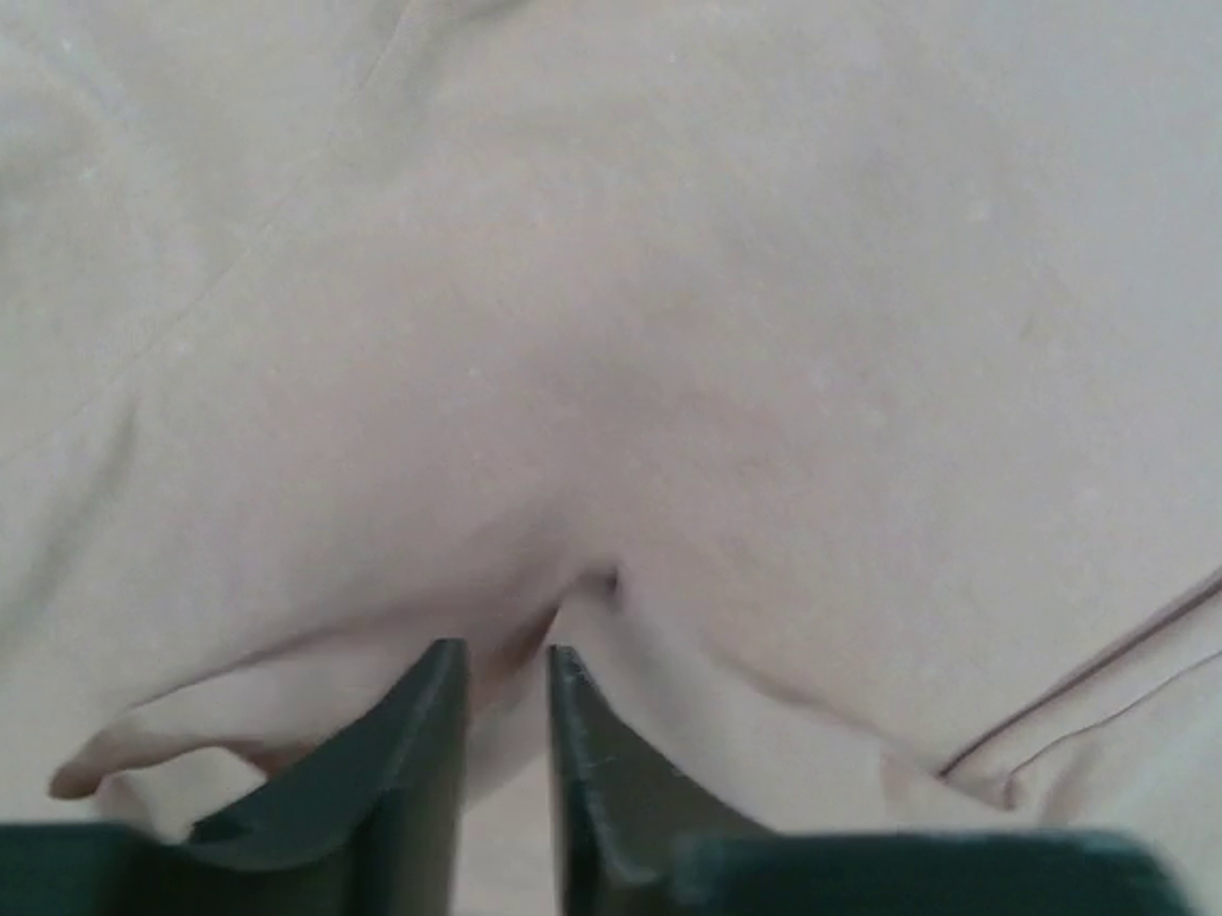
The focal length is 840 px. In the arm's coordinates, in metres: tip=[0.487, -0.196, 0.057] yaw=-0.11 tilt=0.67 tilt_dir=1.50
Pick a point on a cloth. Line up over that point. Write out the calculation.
Cloth: at (302, 337)
Where the gripper would land: (517, 598)
Offset right in the picture ≈ -0.046 m
Offset up in the picture ≈ 0.057 m
Picture right, in the arm's axes = (cos(yaw), sin(yaw)) = (cos(-0.11), sin(-0.11)) = (0.994, -0.110)
Picture up, in the arm's axes = (-sin(yaw), cos(yaw)) = (0.110, 0.994)
Move = offset right × picture right + offset up × picture up = -0.046 × (0.994, -0.110) + 0.057 × (0.110, 0.994) = (-0.039, 0.062) m
New position = tip + move = (0.487, -0.196) + (-0.039, 0.062) = (0.448, -0.134) m
Distance to move = √((-0.039)² + 0.062²) = 0.073 m
Lined up before moving (within 0.02 m)? 0.073 ≥ 0.02, so no
